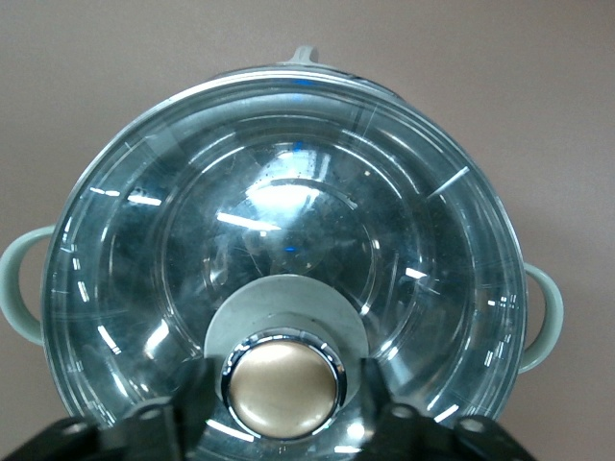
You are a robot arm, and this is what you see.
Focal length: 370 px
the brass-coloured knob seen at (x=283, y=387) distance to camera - 13.1 cm.
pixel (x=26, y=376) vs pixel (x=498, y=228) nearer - Pixel (x=498, y=228).
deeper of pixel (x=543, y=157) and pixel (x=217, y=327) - Pixel (x=543, y=157).
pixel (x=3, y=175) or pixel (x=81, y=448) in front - Pixel (x=81, y=448).
